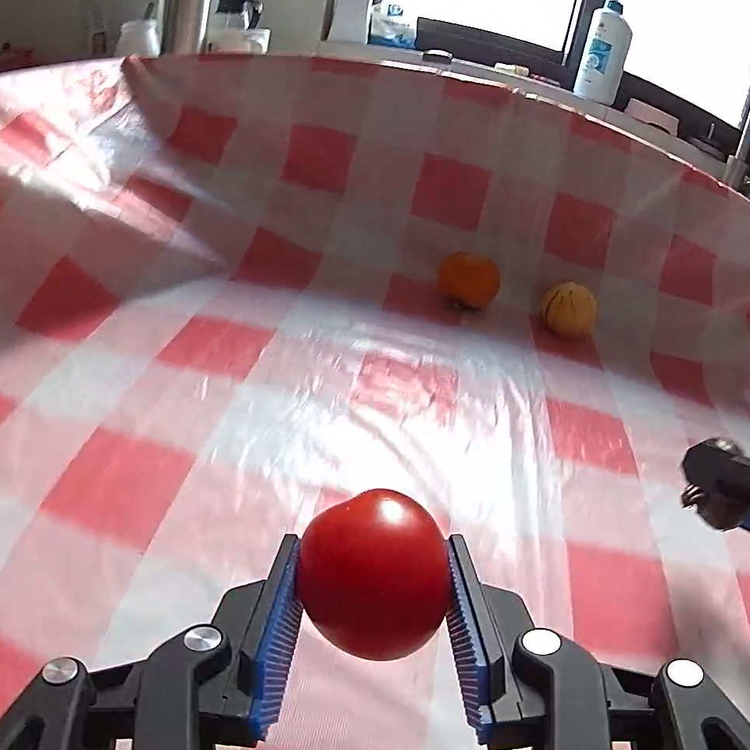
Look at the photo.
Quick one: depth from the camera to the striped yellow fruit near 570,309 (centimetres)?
33.5cm.
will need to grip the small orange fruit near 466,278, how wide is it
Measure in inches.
1.9in.
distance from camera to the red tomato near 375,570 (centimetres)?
9.8cm.
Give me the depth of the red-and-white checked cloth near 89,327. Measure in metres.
0.266m.
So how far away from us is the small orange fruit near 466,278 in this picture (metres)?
0.339m.
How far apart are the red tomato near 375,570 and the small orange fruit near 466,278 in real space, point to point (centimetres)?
28.7cm.
